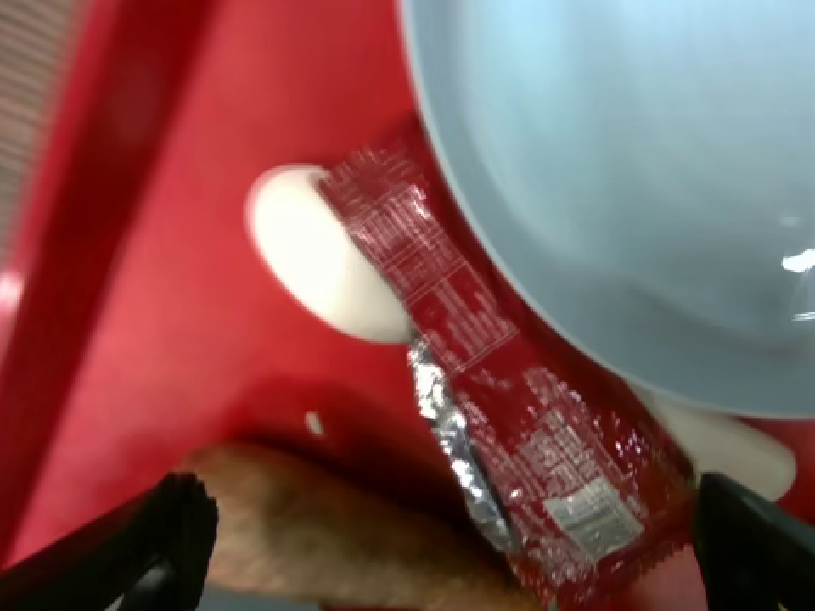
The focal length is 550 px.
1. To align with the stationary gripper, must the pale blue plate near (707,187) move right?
No
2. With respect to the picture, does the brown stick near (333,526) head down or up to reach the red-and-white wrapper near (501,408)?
Up
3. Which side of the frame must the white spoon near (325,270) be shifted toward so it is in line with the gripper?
Right
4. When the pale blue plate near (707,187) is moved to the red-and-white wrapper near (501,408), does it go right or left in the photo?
Left
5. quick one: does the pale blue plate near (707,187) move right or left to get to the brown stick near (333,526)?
Left
